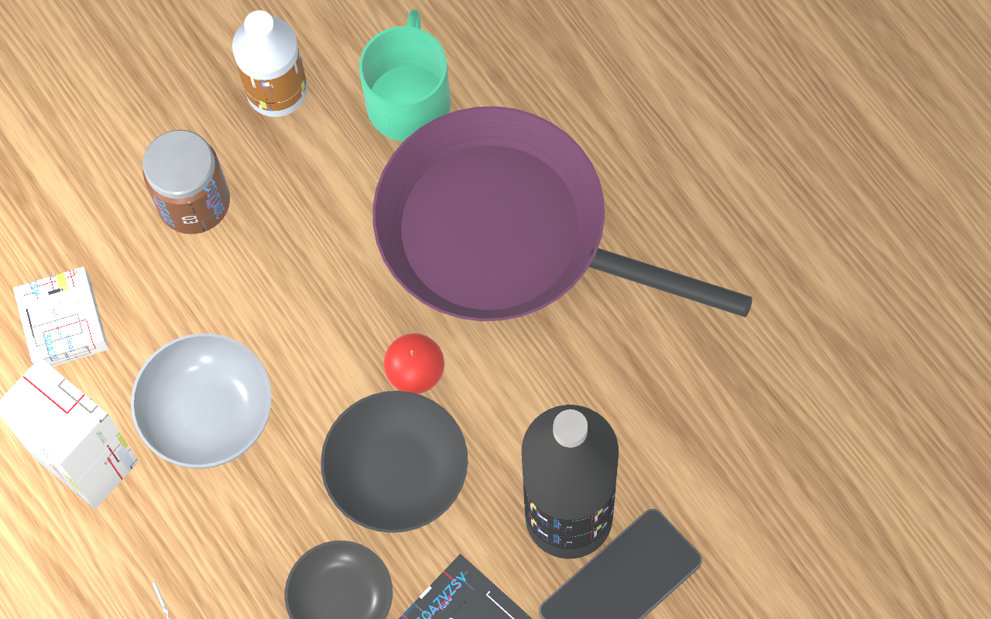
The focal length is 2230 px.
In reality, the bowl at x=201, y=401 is 0.14 m wide.
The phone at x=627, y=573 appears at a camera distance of 2.21 m.
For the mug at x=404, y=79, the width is 0.10 m.
